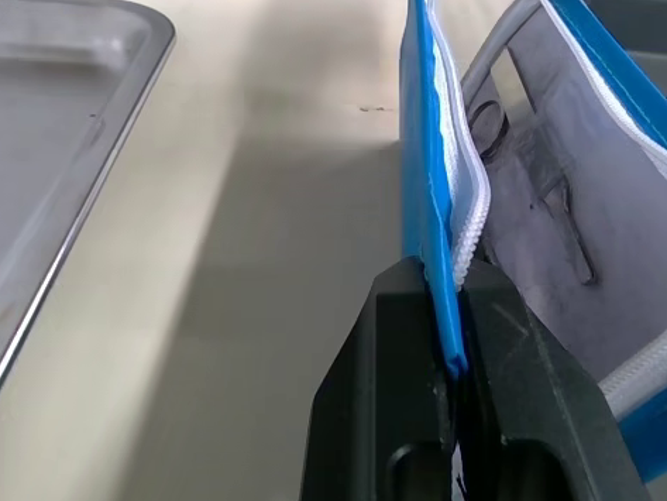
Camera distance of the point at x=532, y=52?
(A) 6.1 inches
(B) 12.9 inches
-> (A) 6.1 inches
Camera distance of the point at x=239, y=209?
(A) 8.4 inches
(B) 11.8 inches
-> (A) 8.4 inches
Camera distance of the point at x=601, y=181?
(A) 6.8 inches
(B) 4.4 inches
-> (B) 4.4 inches
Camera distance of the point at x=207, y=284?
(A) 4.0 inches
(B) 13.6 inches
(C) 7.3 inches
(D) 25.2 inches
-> (C) 7.3 inches
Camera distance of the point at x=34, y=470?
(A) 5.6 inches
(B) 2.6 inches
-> (A) 5.6 inches
